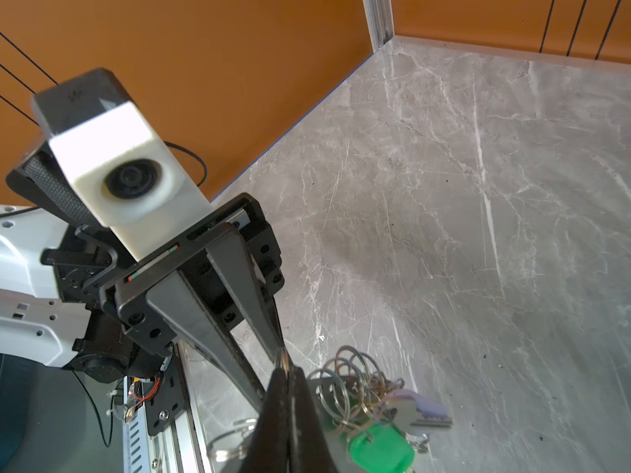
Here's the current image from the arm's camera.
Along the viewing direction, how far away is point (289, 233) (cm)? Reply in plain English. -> The distance from the camera to point (289, 233) is 45.9 centimeters.
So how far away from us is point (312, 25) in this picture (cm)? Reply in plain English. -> From where the picture was taken, point (312, 25) is about 57.6 centimeters away.
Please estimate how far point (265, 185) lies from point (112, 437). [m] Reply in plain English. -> In the real scene, point (265, 185) and point (112, 437) are separated by 0.469 meters, point to point.
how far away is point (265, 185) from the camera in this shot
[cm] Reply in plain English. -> In camera coordinates, point (265, 185) has a depth of 54.5 centimeters.
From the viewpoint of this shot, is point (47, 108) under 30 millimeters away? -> nope
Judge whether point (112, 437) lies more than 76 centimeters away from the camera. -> nope
